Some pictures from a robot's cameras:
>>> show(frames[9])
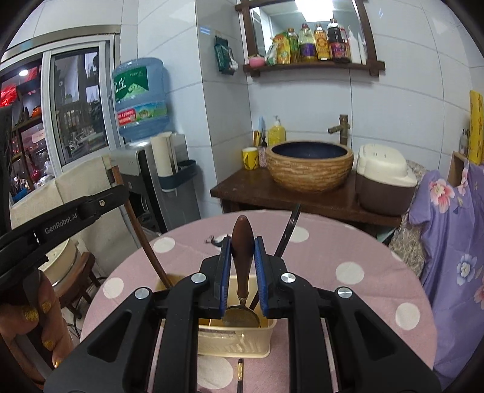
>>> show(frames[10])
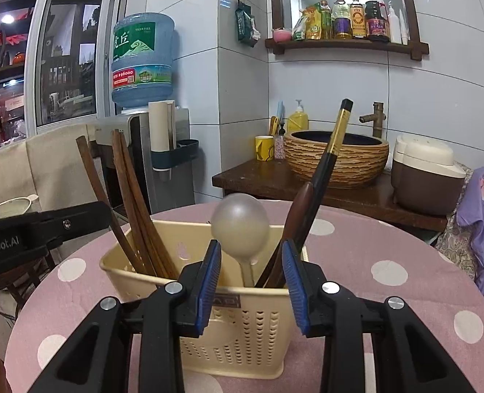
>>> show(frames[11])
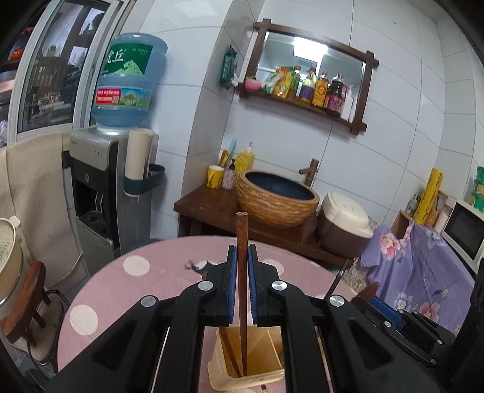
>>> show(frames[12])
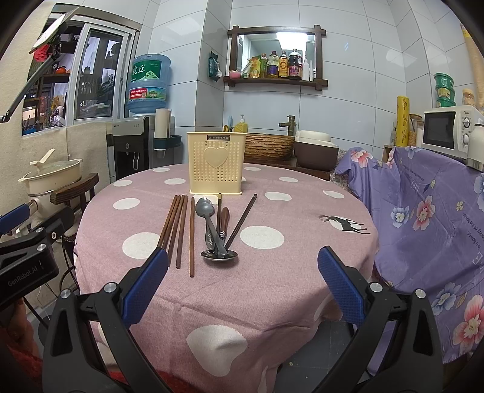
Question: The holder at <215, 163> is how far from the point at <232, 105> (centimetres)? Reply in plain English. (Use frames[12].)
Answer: approx 109.5 cm

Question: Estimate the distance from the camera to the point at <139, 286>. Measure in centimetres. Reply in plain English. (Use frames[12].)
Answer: Around 7.0 cm.

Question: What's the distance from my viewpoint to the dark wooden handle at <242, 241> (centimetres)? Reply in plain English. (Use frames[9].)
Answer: It's about 11.9 cm away.

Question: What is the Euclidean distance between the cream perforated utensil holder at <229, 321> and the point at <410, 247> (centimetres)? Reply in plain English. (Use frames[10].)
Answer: Approximately 40.5 cm.

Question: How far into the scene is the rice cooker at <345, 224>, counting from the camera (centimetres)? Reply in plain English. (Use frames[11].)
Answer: Its depth is about 58.4 cm.

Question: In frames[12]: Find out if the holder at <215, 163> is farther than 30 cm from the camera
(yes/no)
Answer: yes

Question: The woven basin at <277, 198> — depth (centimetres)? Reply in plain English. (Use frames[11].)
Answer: Close to 66.3 cm.

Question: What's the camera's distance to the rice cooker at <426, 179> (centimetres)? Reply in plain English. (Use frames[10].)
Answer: The rice cooker at <426, 179> sits about 40.6 cm away.

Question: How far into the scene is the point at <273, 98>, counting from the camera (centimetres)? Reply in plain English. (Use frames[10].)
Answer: Estimated at 104.3 cm.

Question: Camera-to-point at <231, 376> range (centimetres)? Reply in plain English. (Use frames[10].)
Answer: Close to 17.8 cm.

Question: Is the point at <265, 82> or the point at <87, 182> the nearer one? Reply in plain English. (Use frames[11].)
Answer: The point at <87, 182> sits closer.

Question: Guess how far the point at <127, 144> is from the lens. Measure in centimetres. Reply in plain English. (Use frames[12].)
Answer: About 91.2 cm.

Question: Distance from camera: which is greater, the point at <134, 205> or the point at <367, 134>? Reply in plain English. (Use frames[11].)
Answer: The point at <367, 134>, I'd say.

